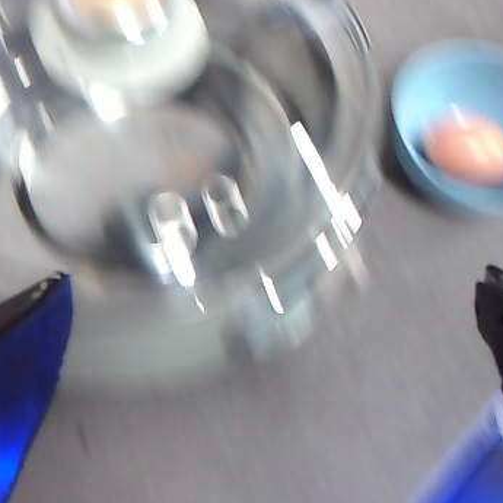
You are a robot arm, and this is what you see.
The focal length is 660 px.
If the steamer at pixel (114, 317) were slid straight up to the top edge of the photo, would it still be in the left half? Answer: yes
In the camera's view, would moving the gripper a little to the right bring it sideways nearer to the steamer at pixel (114, 317)? Answer: no
Were the photo printed and hung upside down on a wall, which of the steamer at pixel (114, 317) or the knob at pixel (114, 10) would be seen nearer the floor? Answer: the knob
